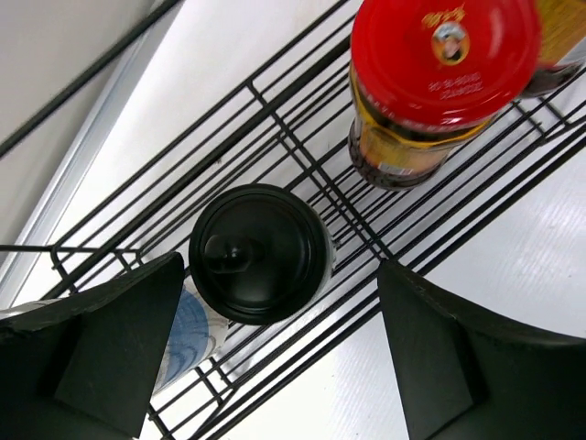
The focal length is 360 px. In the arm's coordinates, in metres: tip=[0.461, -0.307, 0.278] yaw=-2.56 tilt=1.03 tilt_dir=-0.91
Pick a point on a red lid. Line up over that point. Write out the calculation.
Red lid: pixel (440, 64)
Going straight down, the gripper lands at: (278, 263)
Offset right in the picture ~ 0.063 m
Offset up in the picture ~ 0.069 m
Picture right, in the arm's axes = (cos(yaw), sin(yaw)) = (cos(-2.56), sin(-2.56)) = (-0.836, -0.549)
Picture up, in the arm's axes = (-sin(yaw), cos(yaw)) = (0.549, -0.836)
Move = offset right * picture right + offset up * picture up = 0.063 * (-0.836, -0.549) + 0.069 * (0.549, -0.836) = (-0.015, -0.092) m
New position = tip + move = (0.461, -0.307) + (-0.015, -0.092) = (0.446, -0.399) m
Length of the move = sqrt((-0.015)**2 + (-0.092)**2) = 0.093 m
Lined up before the move (within 0.02 m)? 0.093 >= 0.02, so no
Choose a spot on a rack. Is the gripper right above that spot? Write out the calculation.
Rack: pixel (212, 156)
Going straight down, the gripper lands at: (278, 263)
Offset right in the picture ~ -0.032 m
Offset up in the picture ~ 0.050 m
Picture right, in the arm's axes = (cos(yaw), sin(yaw)) = (cos(-2.56), sin(-2.56)) = (-0.836, -0.549)
Picture up, in the arm's axes = (-sin(yaw), cos(yaw)) = (0.549, -0.836)
Move = offset right * picture right + offset up * picture up = -0.032 * (-0.836, -0.549) + 0.050 * (0.549, -0.836) = (0.054, -0.024) m
New position = tip + move = (0.461, -0.307) + (0.054, -0.024) = (0.515, -0.331) m
Length of the move = sqrt(0.054**2 + (-0.024)**2) = 0.059 m
Lined up (within 0.02 m)? 0.059 >= 0.02, so no
